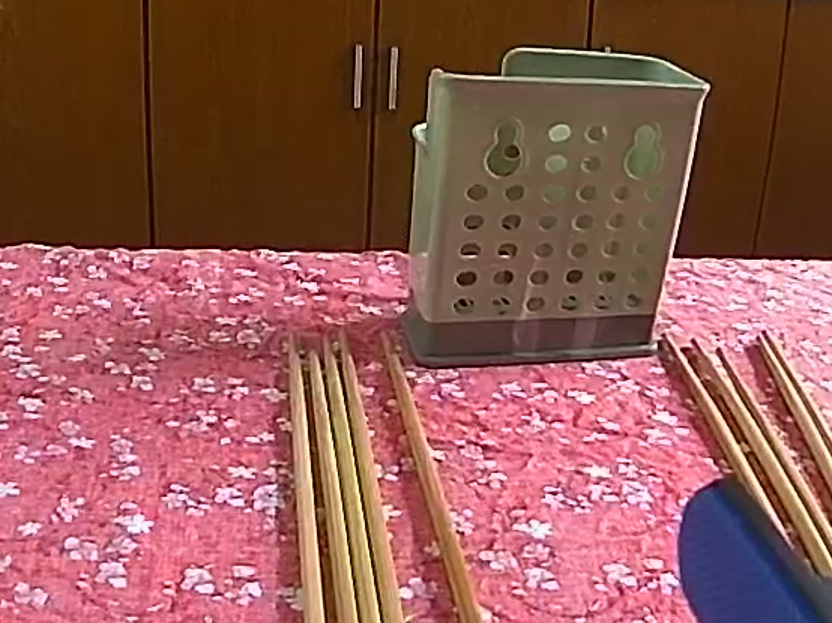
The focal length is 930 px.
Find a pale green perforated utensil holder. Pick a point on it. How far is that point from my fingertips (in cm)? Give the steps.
Where the fingertips would meet: at (300, 481), depth ≈ 13.1 cm
Pale green perforated utensil holder: at (550, 171), depth ≈ 40.6 cm
Forward = object depth − fingertip depth = 40.6 − 13.1 = 27.5 cm
Right of the fingertips ≈ 11.2 cm
Down from the fingertips ≈ -6.6 cm
Total distance = √(forward² + right² + down²) = √(27.5² + 11.2² + (-6.6)²) = 30.4 cm
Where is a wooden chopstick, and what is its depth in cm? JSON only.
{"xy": [418, 442], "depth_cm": 37.0}
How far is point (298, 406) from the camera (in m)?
0.40
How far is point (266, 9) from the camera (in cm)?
146.3
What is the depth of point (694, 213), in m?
1.66
